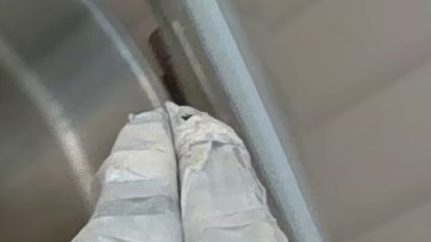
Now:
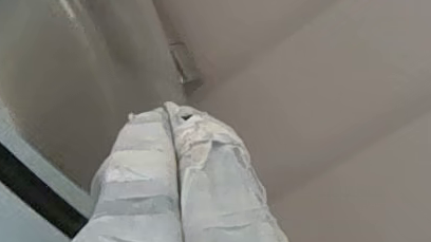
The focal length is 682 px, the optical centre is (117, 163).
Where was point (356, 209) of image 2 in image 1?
out of view
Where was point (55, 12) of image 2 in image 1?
[135, 90]
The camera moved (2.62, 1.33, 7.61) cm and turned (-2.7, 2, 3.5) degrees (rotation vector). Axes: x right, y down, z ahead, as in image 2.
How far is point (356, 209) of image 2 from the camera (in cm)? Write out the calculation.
Same point in image 1: out of view, so can't triangulate
Estimated depth ≈ 35.3 cm
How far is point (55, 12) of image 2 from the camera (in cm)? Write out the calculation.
Same point in image 1: (135, 90)
Lens distortion: small
With the camera's turn undone = (135, 90) rotated by (2.7, -2, -3.5) degrees = (106, 57)
Disparity in x = 106 − 55 = 51 px
Pixels from centre = 106 − 117 = -11 px
Depth = (focal length × move right − pixels from centre × move ahead) / disparity = (682 × 2.62 − (-11) × 7.61) / 51 = (1786.84 − (-83.71)) / 51 = 1870.55 / 51 = 36.7 cm
